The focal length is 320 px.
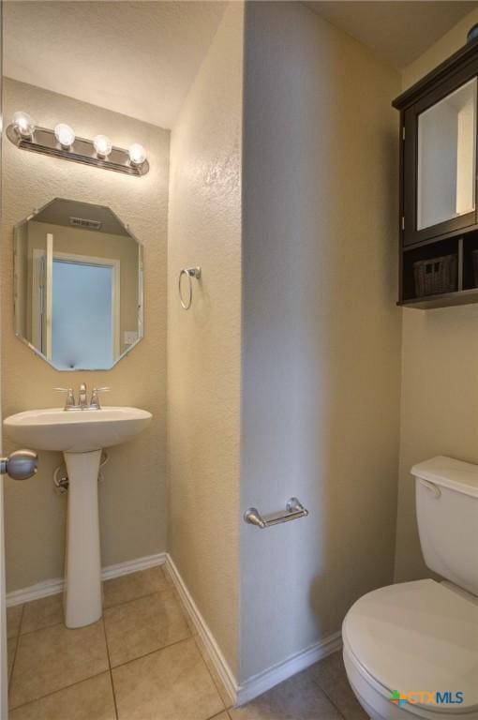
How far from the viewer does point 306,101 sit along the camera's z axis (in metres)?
1.17

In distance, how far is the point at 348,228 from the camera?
1278 millimetres

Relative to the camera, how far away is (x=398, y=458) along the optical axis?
4.83 feet

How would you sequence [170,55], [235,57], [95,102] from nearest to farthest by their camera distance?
[235,57] < [170,55] < [95,102]

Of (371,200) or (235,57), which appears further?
(371,200)

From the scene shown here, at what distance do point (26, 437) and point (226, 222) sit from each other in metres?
1.11

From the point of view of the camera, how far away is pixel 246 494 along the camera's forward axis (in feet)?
3.52

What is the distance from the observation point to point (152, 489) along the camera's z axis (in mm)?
1827

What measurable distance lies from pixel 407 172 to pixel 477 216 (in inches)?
13.8

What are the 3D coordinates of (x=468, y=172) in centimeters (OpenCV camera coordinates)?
(77, -63, 109)

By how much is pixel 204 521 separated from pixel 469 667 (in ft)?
2.96

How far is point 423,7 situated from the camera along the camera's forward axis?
117cm

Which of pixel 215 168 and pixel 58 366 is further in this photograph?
pixel 58 366

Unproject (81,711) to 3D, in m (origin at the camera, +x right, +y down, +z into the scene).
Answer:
(-0.53, 1.18, 1.09)

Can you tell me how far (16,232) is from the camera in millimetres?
1491

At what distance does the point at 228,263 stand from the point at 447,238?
2.55 feet

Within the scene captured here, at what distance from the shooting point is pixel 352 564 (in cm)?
135

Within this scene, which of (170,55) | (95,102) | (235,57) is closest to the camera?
(235,57)

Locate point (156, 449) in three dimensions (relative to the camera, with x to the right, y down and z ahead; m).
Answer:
(-0.47, 0.51, 1.83)

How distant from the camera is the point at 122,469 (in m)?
1.75

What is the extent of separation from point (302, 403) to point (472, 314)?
0.72 m

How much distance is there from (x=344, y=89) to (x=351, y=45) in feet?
0.63

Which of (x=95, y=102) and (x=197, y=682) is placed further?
(x=95, y=102)
